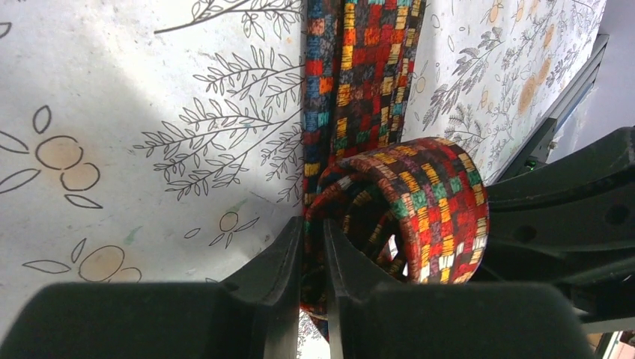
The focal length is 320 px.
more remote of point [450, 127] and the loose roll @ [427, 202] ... Point [450, 127]
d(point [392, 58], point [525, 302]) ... 13.0 cm
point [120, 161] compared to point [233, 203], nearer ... Point [120, 161]
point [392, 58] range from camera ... 14.4 cm
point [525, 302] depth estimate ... 3.3 cm
